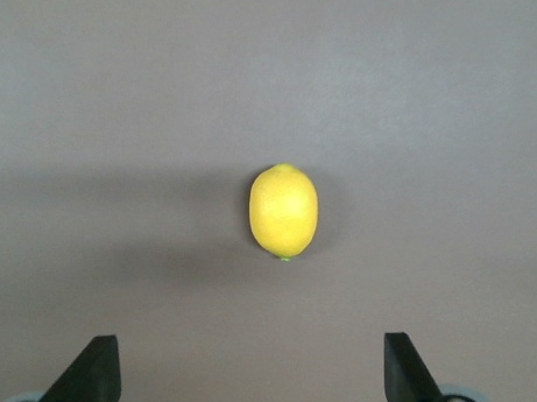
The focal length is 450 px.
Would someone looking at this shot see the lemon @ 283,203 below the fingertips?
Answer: no
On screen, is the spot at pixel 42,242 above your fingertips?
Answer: yes
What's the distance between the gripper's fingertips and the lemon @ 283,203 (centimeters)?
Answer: ~21.3cm
